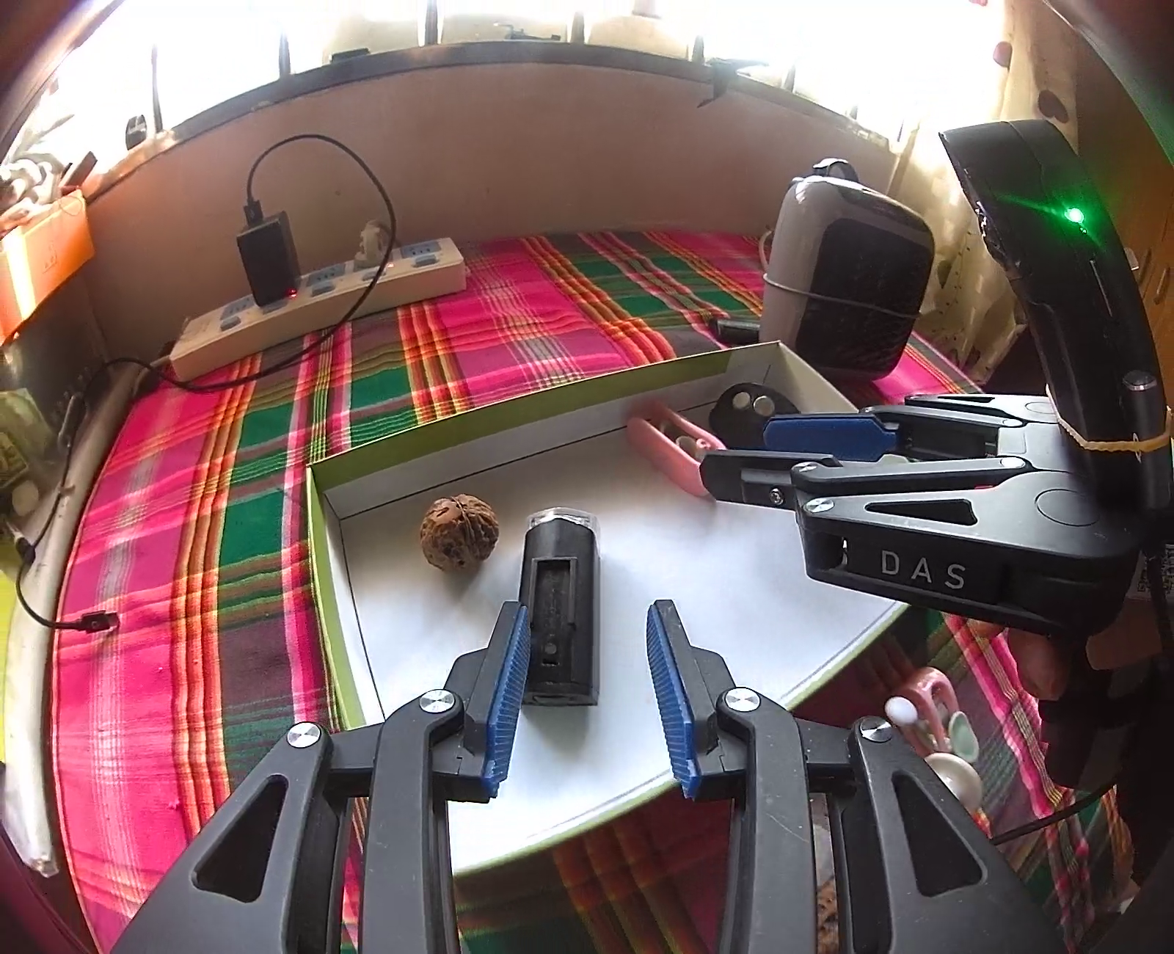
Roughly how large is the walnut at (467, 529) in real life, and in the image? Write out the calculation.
True span: about 2.7 cm
Edge pixels: (420, 540), (497, 523)
Span in the image = sqrt((497 - 420)^2 + (540 - 523)^2) = 79 px
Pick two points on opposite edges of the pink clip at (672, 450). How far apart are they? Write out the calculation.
True span: about 2.7 cm
Edge pixels: (660, 471), (691, 421)
Span in the image = sqrt((691 - 660)^2 + (471 - 421)^2) = 59 px
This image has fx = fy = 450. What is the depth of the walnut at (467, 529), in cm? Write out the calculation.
Depth = focal length * true span / span in the image = 450 * 2.7 / 79 = 15.4 cm
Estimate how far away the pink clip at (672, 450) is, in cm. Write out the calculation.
Depth = focal length * true span / span in the image = 450 * 2.7 / 59 = 20.6 cm
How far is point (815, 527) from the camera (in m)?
0.090
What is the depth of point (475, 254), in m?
0.374
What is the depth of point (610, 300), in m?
0.319
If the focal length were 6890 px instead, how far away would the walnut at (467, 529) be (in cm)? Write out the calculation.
Depth = focal length * true span / span in the image = 6890 * 2.7 / 79 = 235.5 cm
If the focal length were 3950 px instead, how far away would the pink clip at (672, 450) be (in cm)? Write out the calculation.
Depth = focal length * true span / span in the image = 3950 * 2.7 / 59 = 180.8 cm
